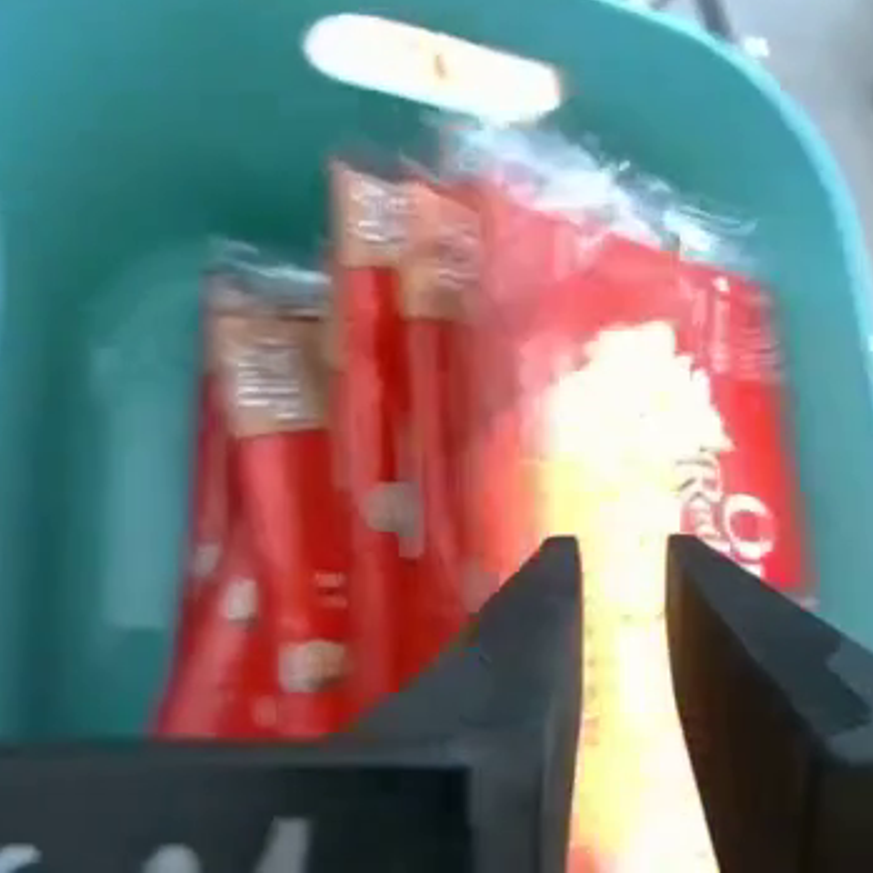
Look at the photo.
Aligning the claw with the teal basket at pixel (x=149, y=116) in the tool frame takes 10.1 centimetres to the left and 5.7 centimetres up.
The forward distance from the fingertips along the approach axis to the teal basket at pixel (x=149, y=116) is 9.6 centimetres.
